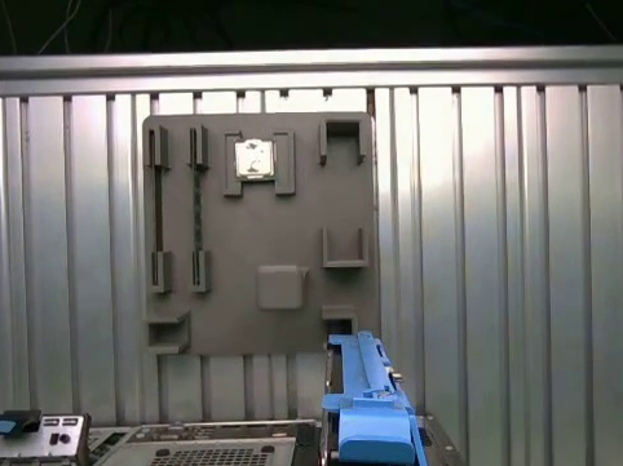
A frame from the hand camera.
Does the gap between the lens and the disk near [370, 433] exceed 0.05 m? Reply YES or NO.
YES
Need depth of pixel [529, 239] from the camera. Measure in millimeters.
Estimated at 469 mm.
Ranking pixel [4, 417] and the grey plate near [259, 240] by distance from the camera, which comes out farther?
It would be the grey plate near [259, 240].
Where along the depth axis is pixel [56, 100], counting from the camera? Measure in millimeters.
485 mm.
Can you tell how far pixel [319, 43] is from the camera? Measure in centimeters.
Around 133.5 cm.
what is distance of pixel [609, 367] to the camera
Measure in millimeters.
I'd estimate 463 mm.
